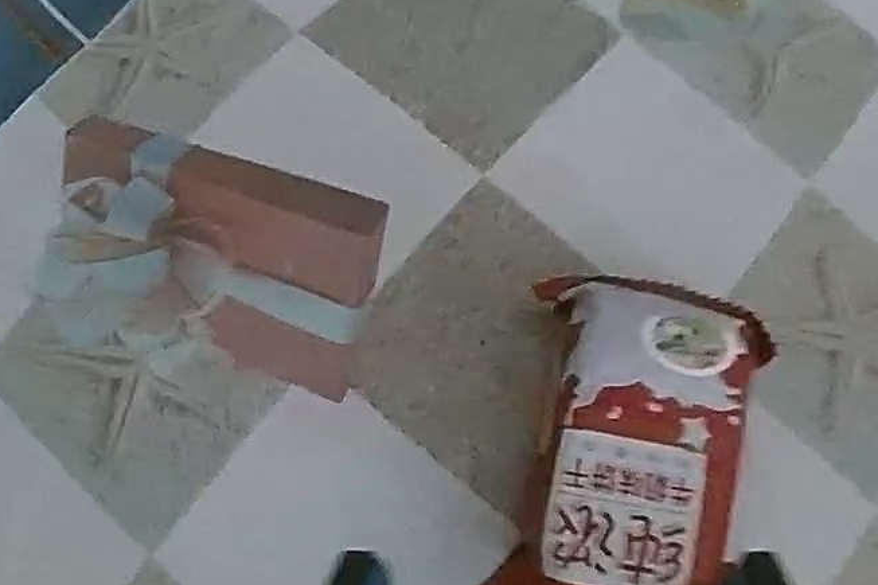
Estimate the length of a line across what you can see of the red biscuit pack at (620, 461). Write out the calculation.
True size ≈ 4.3 cm
Opposite edges: (541, 444), (736, 487)
Size in the image = √((736 − 541)² + (487 − 444)²) = 200 px
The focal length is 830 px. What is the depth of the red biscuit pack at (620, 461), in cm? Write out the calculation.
Depth = focal length × true size / size in the image = 830 × 4.3 / 200 = 17.8 cm
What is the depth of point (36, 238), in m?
0.181
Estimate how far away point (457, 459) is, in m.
0.188
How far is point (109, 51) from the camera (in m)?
0.195
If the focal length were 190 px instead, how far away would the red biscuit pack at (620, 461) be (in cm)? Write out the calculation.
Depth = focal length × true size / size in the image = 190 × 4.3 / 200 = 4.1 cm
